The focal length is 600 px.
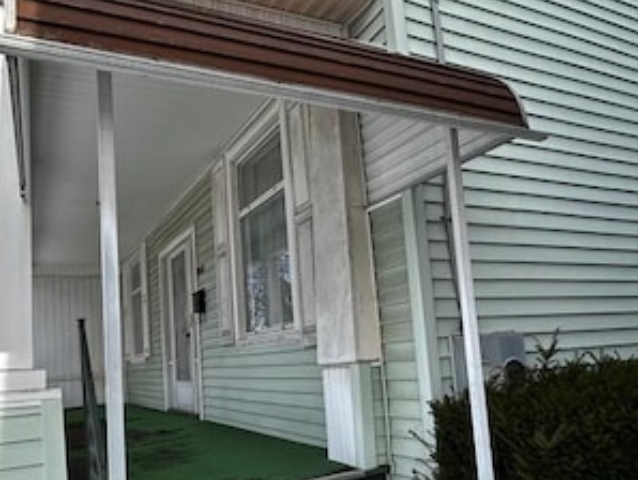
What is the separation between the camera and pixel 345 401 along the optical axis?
358cm

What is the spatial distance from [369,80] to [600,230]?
9.46 feet

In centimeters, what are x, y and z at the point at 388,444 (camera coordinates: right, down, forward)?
(41, 123, 347)

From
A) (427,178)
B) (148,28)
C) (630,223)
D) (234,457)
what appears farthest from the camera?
(630,223)

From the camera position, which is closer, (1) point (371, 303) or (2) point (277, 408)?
(1) point (371, 303)

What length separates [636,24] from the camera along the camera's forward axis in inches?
207

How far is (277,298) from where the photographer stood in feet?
15.4

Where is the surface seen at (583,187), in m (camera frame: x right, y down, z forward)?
(1.93, -0.36, 4.49)

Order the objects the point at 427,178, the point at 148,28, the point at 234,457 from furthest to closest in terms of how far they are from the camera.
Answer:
the point at 234,457 > the point at 427,178 > the point at 148,28

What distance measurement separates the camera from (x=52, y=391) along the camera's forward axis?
2.51 meters

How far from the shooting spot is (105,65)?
1850mm

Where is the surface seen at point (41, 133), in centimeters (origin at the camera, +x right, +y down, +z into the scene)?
(-204, -76, 443)

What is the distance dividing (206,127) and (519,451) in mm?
3436

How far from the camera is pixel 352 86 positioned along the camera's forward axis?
7.55ft

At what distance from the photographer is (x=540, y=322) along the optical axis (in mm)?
3963

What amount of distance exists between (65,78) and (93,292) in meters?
7.56

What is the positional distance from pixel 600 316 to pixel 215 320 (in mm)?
3544

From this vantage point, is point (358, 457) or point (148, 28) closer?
point (148, 28)

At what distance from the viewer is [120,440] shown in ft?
6.01

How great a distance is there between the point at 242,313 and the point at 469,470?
268cm

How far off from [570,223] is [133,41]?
11.2 feet

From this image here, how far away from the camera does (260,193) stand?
495cm

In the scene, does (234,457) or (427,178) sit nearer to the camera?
(427,178)
